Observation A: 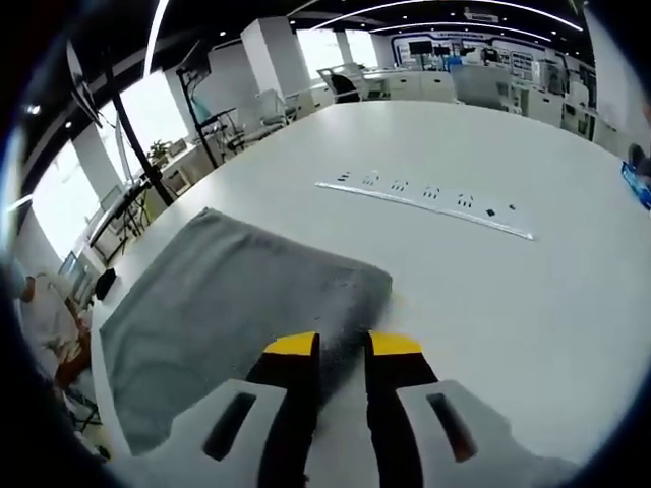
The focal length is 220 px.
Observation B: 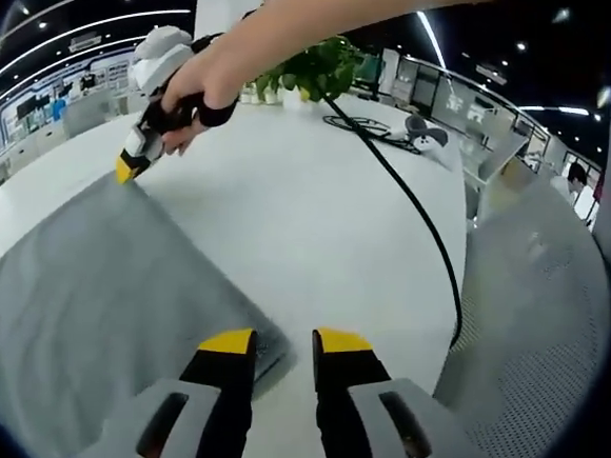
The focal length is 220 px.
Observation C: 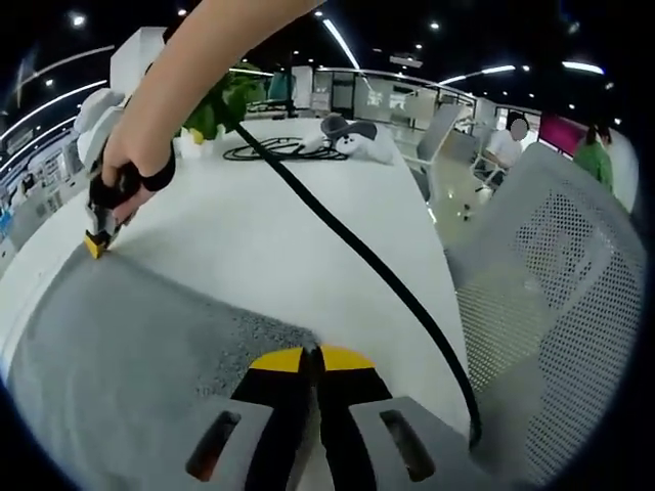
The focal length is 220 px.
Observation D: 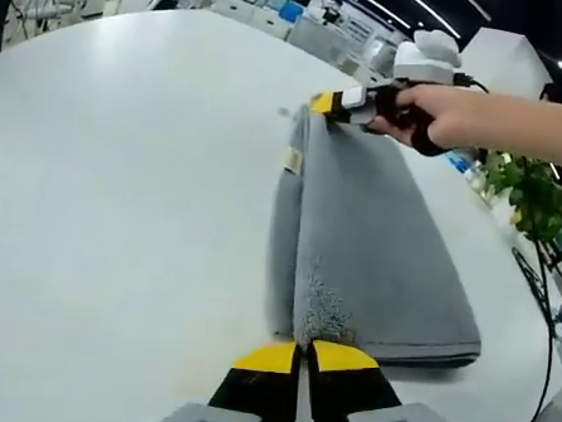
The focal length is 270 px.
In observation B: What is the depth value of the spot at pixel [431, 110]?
around 187.6 in
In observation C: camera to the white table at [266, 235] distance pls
around 8.5 in
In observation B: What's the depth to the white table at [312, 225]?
around 9.5 in
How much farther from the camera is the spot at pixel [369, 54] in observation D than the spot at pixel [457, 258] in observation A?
119.4 in
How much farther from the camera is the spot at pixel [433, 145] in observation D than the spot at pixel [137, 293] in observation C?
3.2 in
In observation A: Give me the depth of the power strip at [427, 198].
around 8.9 in
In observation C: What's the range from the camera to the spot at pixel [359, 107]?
around 197.6 in
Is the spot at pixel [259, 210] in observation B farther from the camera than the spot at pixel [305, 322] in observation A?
yep
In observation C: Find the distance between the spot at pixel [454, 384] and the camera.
around 3.9 in
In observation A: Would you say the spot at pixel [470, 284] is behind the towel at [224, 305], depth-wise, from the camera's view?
nope
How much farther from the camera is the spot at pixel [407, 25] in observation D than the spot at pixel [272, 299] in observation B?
171.4 in
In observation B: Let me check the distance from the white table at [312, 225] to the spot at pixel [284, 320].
around 4.5 in
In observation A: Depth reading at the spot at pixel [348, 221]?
around 9.1 in
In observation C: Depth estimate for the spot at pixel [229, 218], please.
around 9.6 in
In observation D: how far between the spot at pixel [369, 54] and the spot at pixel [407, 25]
around 114.6 in
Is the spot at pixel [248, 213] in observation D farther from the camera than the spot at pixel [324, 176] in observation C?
nope
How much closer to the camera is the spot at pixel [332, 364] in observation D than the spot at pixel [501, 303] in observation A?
1.6 in
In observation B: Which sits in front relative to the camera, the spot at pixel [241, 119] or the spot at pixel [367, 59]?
the spot at pixel [241, 119]
